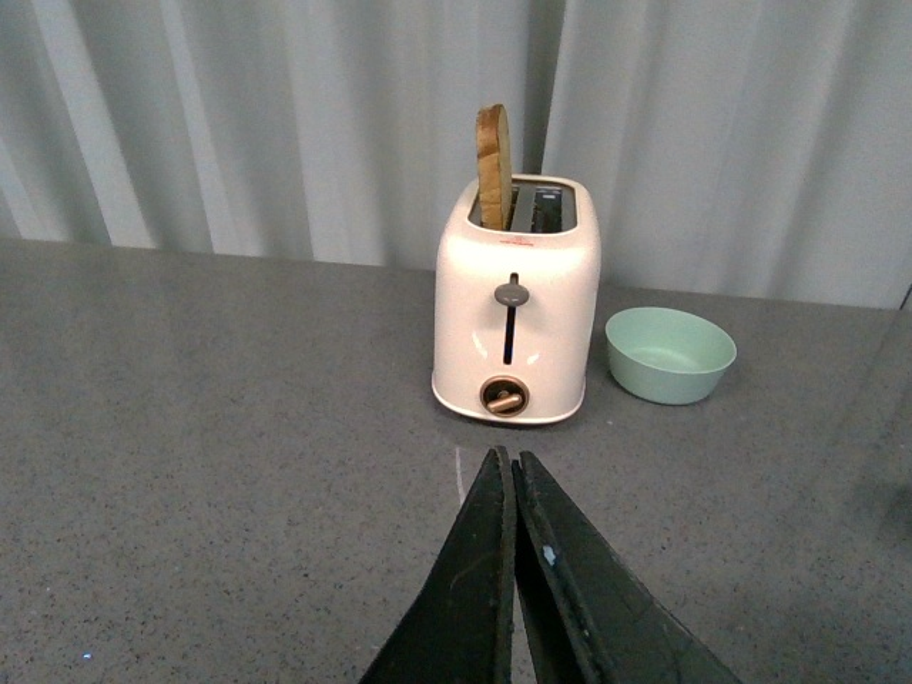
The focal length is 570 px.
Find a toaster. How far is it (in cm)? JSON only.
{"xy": [517, 288], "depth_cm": 39.1}
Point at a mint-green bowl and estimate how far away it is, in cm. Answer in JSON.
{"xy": [670, 356], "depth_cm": 58.1}
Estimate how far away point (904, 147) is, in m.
0.613
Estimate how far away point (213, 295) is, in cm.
69.8
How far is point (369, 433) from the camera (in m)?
0.476
